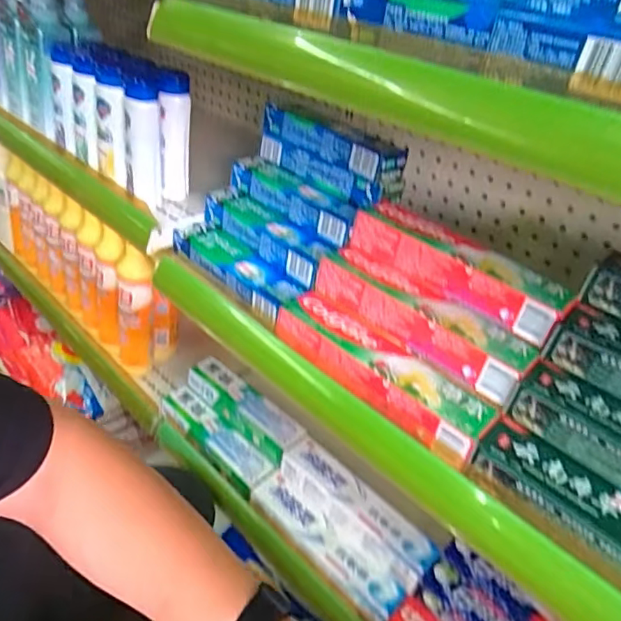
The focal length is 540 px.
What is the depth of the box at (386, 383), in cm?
48.3
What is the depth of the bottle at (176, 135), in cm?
67.1
